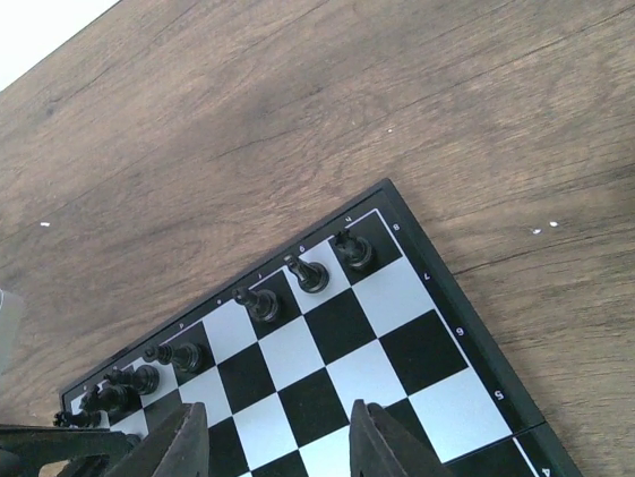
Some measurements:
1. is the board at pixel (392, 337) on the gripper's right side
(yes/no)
Yes.
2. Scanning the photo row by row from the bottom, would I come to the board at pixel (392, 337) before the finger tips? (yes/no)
No.
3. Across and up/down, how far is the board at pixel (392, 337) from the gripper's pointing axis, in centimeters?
5.8 cm to the right; 5.2 cm down.
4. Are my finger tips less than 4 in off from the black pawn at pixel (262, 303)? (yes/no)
No.
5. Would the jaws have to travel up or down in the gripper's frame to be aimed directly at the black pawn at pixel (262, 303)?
Down.
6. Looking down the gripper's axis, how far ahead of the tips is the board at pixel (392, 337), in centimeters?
~11.6 cm.
